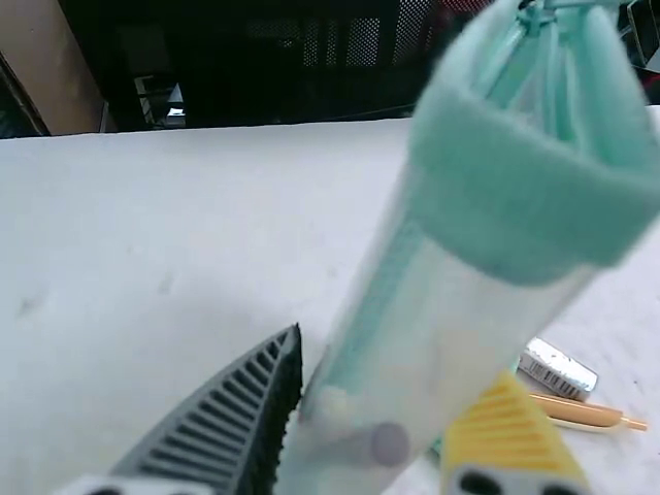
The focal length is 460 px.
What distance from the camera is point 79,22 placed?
1.174 m

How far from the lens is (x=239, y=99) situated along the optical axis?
599 millimetres

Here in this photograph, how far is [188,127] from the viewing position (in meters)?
0.658

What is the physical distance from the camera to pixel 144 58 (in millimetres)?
1453

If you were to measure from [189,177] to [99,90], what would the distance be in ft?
3.397

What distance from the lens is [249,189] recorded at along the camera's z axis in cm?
38.8

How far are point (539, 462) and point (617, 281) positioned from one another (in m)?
0.296

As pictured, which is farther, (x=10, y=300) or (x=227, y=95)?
(x=227, y=95)

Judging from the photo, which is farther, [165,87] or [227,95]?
[165,87]

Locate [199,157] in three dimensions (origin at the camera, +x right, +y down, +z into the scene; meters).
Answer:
(-0.118, -0.082, 0.418)

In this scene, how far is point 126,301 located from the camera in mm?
296

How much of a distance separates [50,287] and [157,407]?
4.81 inches

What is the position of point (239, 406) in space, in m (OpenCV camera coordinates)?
(-0.019, 0.033, 0.098)

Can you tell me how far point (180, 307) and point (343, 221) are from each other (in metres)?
0.139

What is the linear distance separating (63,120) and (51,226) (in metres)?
0.769

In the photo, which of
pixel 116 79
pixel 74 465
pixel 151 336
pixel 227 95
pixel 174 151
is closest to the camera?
pixel 74 465

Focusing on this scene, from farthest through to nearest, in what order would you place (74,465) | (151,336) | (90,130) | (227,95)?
(90,130), (227,95), (151,336), (74,465)

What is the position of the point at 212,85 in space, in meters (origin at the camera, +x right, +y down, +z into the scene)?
(-0.149, -0.206, 0.590)

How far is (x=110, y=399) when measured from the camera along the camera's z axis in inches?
9.77

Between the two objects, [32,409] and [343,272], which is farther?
[343,272]

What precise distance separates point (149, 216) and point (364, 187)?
17.5 centimetres

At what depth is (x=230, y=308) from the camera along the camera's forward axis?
0.296 metres

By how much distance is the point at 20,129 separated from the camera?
34.55 inches
